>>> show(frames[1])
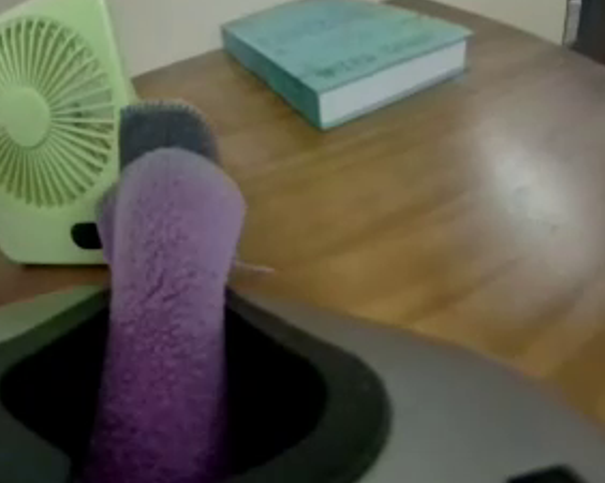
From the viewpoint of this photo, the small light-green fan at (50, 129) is 12.9cm away.
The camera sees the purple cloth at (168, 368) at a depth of 7.9cm.
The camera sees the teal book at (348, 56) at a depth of 24.3cm.
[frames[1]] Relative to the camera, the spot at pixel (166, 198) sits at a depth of 9.1cm.
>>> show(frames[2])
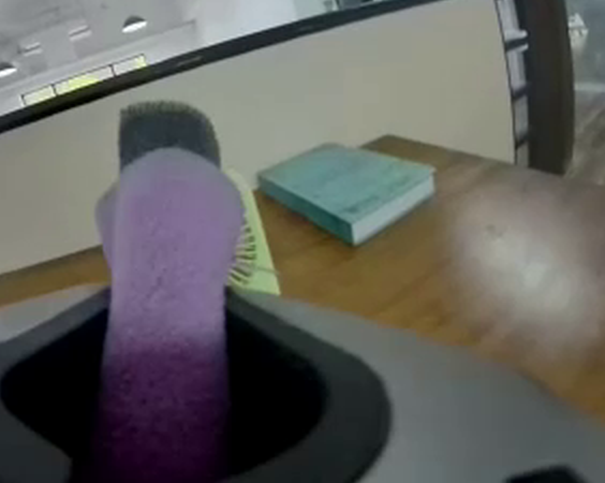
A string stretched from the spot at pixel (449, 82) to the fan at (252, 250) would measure 72.6cm.
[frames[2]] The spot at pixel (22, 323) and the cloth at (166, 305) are 3.9cm apart.
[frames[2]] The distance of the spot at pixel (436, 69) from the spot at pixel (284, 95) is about 41.7cm.
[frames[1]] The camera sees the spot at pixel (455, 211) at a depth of 18.6cm.
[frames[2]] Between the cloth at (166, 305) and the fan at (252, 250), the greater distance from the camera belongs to the fan.
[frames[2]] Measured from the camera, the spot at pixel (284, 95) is 56.9cm away.
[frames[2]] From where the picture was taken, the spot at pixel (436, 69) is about 73.0cm away.
